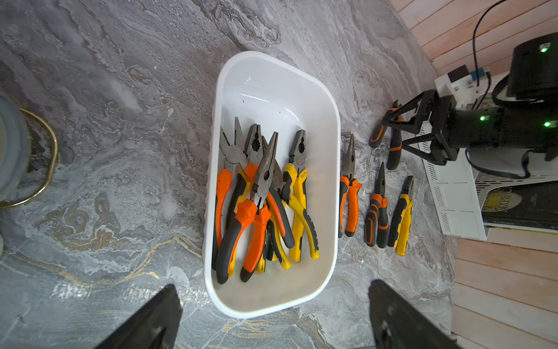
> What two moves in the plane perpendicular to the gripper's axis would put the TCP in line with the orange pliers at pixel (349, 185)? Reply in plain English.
The sideways and vertical offset from the gripper's axis to the orange pliers at pixel (349, 185) is 12.9 cm right and 7.3 cm down.
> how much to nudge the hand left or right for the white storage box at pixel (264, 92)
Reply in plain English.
Compared with the fingertips, the white storage box sits off to the side by 1.2 cm left.
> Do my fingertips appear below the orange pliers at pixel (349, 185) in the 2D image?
Yes.
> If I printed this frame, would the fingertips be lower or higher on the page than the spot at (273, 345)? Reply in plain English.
The fingertips are higher in the frame.
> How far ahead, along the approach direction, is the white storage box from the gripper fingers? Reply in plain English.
Depth-wise, along the approach, the white storage box lies in front of the fingers by 21.6 cm.
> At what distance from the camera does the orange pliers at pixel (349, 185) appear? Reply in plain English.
From the viewpoint of this photo, the orange pliers at pixel (349, 185) are 33.2 cm away.
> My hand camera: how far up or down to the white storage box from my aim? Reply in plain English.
The gripper's vertical error to the white storage box, expressed in its own frame, is 6.6 cm up.
